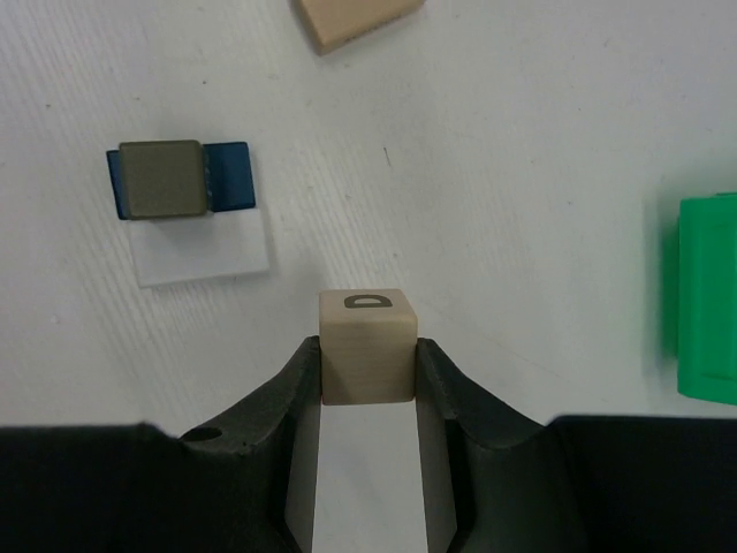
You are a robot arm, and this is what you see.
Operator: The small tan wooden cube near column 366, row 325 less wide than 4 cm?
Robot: Yes.
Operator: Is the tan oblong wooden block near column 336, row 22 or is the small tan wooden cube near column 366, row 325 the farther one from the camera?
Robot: The tan oblong wooden block, by depth.
